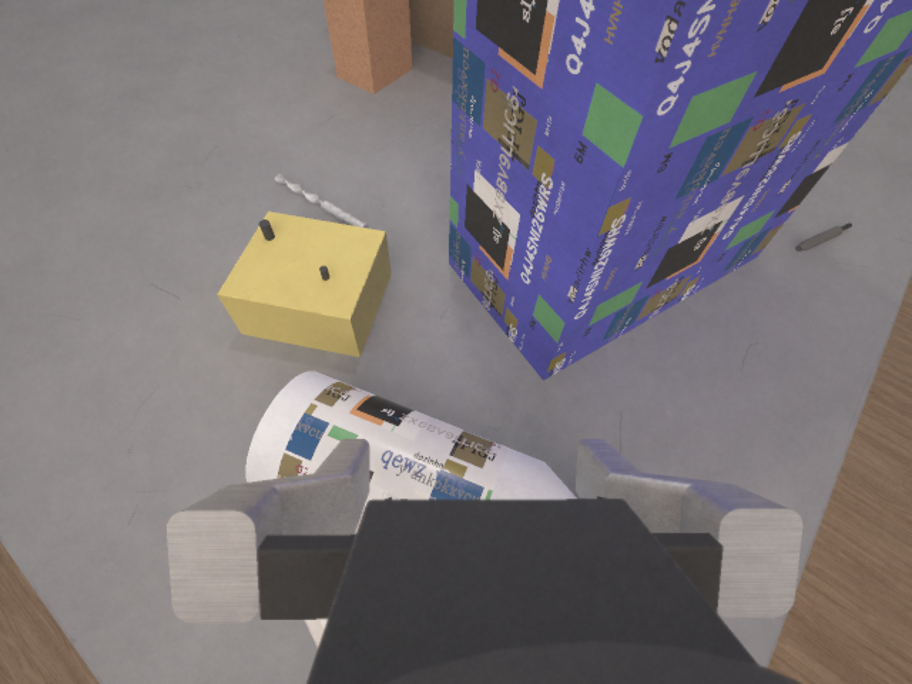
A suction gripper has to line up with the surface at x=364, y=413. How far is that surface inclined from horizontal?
23 degrees.

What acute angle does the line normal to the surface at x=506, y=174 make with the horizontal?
0 degrees.

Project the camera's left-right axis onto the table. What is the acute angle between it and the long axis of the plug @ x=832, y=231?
27 degrees.

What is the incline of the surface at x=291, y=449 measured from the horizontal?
26 degrees.

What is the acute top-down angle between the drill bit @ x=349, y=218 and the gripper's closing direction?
37 degrees.

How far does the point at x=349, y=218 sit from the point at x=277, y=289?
10cm.

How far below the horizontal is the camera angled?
57 degrees.

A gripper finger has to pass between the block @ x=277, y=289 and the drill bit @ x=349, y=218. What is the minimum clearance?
3cm.

